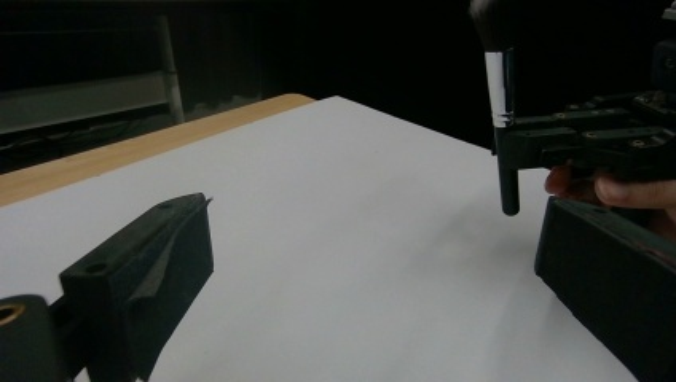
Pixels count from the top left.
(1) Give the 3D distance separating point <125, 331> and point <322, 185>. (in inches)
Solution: 12.8 inches
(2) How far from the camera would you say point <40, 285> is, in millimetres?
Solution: 236 millimetres
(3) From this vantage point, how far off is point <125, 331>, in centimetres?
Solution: 5.6 centimetres
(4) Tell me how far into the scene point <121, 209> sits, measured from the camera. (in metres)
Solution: 0.312 metres
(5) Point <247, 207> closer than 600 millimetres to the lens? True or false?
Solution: True
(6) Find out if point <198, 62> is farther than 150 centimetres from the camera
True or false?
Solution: True
